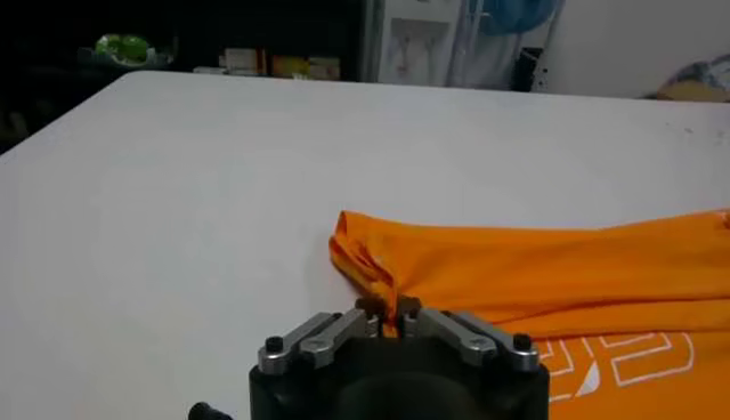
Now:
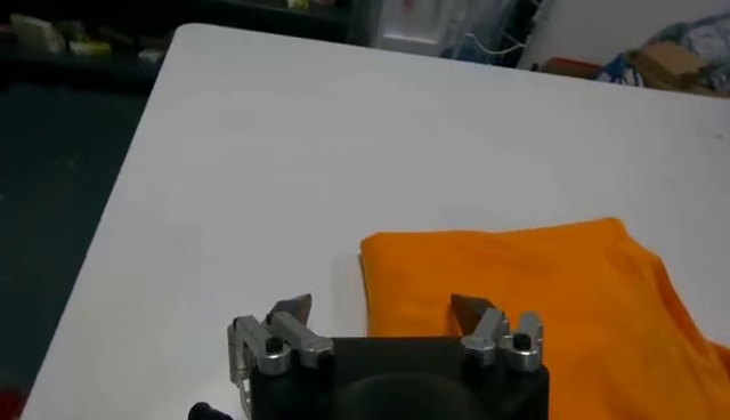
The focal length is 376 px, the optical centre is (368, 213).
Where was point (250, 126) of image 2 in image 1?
[141, 135]
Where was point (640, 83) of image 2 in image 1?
hidden
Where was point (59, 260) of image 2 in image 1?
hidden
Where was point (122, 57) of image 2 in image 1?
hidden
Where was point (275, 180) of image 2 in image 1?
[137, 171]
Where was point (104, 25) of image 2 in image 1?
hidden
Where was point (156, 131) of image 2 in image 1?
[48, 140]
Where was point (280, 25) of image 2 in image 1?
hidden
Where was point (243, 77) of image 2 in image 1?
[161, 104]
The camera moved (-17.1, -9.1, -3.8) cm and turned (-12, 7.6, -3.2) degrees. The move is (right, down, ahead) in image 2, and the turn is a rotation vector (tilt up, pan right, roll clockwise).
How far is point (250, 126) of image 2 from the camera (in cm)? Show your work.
Same point in image 1: (141, 135)
Lens distortion: small
Without the rotation = (141, 135) rotated by (12, -7.6, 3.2) degrees = (53, 18)
Disparity in x = 53 − 250 = -197 px
Pixels from centre = 53 − 368 = -315 px
Depth = (focal length × move right − pixels from centre × move ahead) / disparity = (376 × (-17.1) − (-315) × (-3.8)) / (-197) = (-6429.6 − 1197) / (-197) = -7626.6 / (-197) = 38.7 cm
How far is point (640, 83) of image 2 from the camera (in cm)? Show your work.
Same point in image 1: hidden, so can't triangulate
Estimated depth ≈ 199.0 cm
